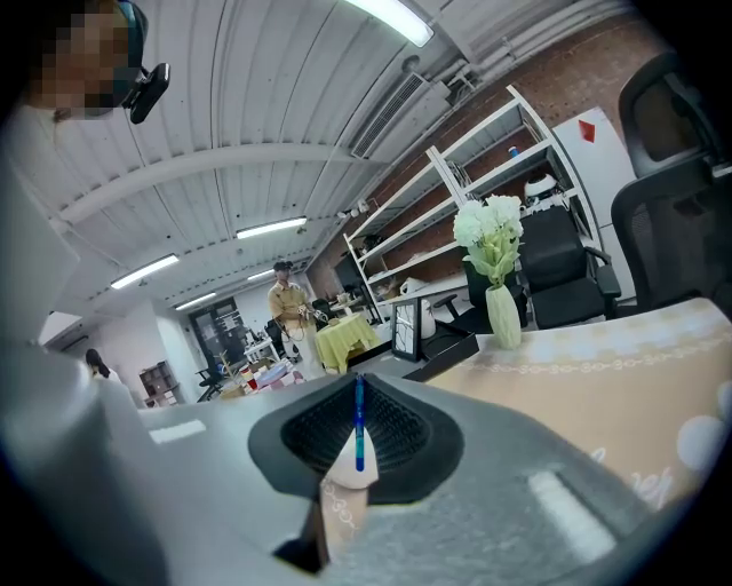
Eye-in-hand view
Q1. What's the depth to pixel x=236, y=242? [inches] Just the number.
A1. 117.6

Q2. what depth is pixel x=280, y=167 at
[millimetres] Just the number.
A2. 1911

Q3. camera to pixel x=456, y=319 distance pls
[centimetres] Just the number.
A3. 130.3

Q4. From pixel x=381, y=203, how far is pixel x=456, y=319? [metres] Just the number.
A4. 2.450

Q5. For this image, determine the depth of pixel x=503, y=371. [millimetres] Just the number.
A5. 230

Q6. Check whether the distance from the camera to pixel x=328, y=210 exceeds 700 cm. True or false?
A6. false

